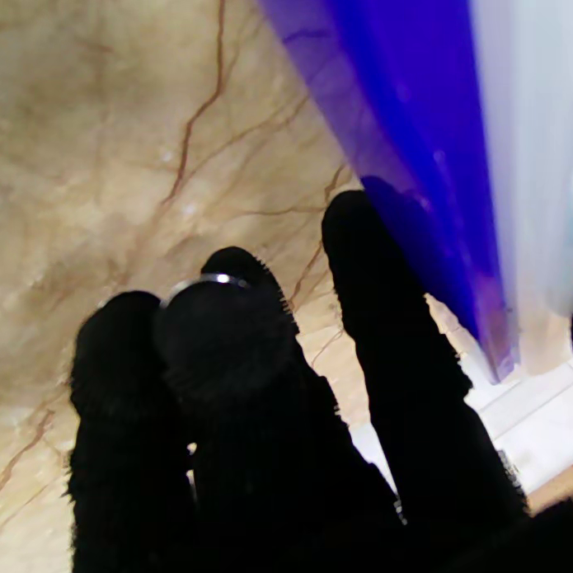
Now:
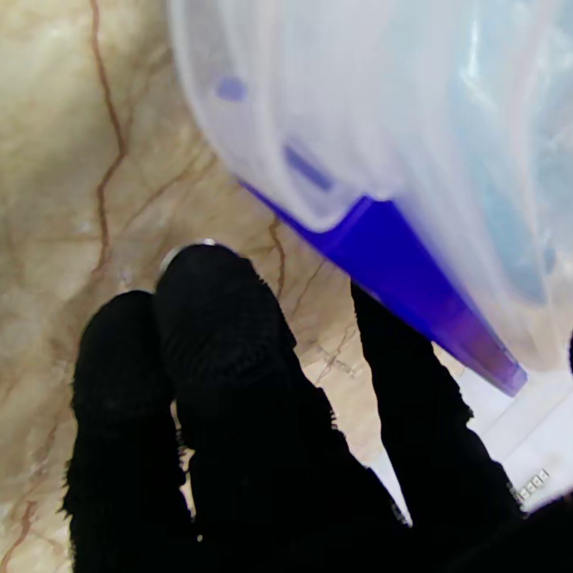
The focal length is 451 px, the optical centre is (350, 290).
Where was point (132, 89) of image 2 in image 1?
[243, 31]
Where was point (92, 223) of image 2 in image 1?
[174, 155]
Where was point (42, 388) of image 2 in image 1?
[89, 304]
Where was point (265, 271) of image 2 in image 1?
[310, 230]
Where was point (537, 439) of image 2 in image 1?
[513, 436]
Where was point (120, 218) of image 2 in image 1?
[199, 155]
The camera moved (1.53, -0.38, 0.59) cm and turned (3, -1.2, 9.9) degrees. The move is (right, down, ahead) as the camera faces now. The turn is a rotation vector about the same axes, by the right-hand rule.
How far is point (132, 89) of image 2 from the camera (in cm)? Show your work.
In image 1: (243, 31)
Lens distortion: small
Without the rotation = (243, 31) rotated by (-3, 1.2, -9.9) degrees = (216, 83)
Disparity in x = 216 - 132 = 84 px
Pixels from centre = 216 - 350 = -134 px
Depth = (focal length * move right - pixels from centre * move ahead) / disparity = (451 * 1.53 - (-134) * 0.59) / 84 = (690.03 - (-79.06)) / 84 = 769.09 / 84 = 9.2 cm
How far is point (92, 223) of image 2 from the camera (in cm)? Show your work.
In image 1: (174, 155)
Lens distortion: small
Without the rotation = (174, 155) rotated by (-3, 1.2, -9.9) degrees = (169, 212)
Disparity in x = 169 - 92 = 77 px
Pixels from centre = 169 - 350 = -181 px
Depth = (focal length * move right - pixels from centre * move ahead) / disparity = (451 * 1.53 - (-181) * 0.59) / 77 = (690.03 - (-106.79)) / 77 = 796.82 / 77 = 10.3 cm
